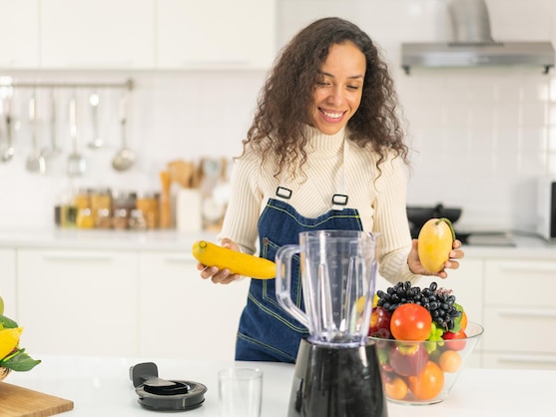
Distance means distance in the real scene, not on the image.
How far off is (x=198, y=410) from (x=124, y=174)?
2728 millimetres

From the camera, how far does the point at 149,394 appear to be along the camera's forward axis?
4.80 feet

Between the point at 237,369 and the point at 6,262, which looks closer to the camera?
the point at 237,369

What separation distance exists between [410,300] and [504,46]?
2333mm

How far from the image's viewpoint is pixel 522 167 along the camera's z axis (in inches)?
152

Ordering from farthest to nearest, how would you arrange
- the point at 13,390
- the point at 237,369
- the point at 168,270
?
the point at 168,270 > the point at 13,390 > the point at 237,369

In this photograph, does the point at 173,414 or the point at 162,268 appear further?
the point at 162,268

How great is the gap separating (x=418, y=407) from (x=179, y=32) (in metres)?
2.53

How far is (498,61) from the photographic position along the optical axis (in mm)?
3524

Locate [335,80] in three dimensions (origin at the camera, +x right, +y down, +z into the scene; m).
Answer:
(0.13, -0.30, 1.95)

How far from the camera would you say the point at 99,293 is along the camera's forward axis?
3509 mm

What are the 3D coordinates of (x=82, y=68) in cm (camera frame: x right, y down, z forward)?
(-87, -62, 373)

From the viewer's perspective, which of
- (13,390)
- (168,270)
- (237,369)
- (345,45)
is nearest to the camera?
(237,369)

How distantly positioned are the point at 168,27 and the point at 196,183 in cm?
74

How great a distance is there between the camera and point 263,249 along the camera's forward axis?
6.73 feet

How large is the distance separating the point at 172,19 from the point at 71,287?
1.22 m

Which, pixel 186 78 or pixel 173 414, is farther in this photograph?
pixel 186 78

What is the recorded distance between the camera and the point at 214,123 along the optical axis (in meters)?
4.02

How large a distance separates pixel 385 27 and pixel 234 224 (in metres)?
2.08

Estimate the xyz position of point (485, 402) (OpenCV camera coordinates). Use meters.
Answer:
(0.37, 0.35, 1.51)

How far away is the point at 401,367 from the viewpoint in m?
1.44

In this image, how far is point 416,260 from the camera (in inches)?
71.9

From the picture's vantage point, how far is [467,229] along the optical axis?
3790 mm
